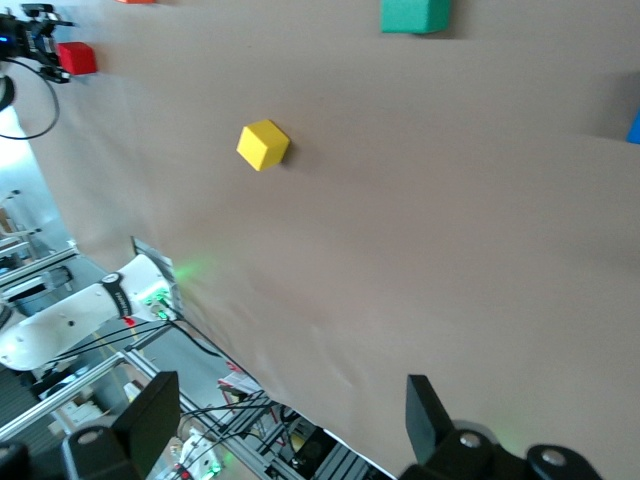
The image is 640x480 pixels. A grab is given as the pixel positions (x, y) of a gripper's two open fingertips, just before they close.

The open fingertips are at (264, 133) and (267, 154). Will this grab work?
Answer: No

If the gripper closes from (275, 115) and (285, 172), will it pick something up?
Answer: No

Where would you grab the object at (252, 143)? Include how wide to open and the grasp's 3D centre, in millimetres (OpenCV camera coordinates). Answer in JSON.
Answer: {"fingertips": [[260, 115], [270, 170]], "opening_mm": 84, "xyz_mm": [-87, -149, 589]}

